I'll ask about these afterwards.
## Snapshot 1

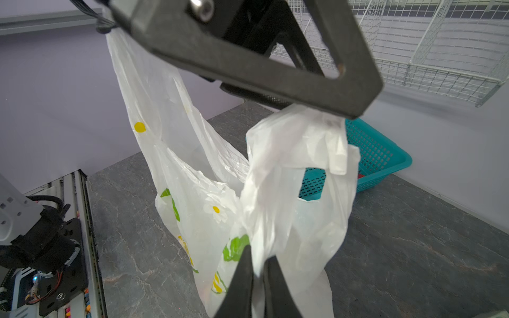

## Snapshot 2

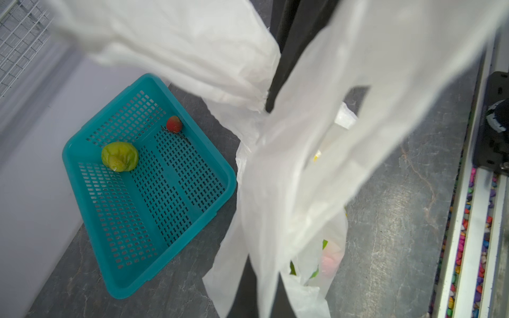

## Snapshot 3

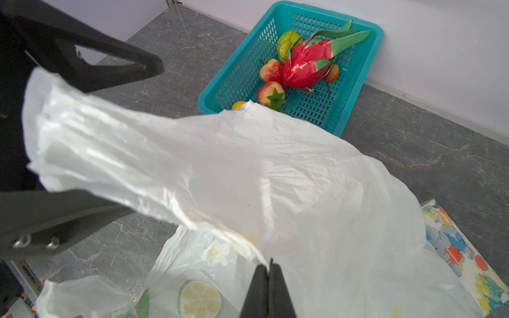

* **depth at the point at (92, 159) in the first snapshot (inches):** 25
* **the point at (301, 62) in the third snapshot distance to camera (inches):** 18
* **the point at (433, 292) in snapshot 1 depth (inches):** 13
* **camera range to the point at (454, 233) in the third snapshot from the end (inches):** 16
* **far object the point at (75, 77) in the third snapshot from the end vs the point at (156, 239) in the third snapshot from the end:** point at (75, 77) in the third snapshot from the end
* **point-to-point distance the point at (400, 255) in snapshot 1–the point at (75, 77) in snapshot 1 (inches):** 36
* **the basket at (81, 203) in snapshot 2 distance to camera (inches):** 13
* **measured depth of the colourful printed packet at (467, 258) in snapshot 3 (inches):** 11
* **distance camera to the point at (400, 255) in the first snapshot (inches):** 15
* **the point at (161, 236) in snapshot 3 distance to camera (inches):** 16
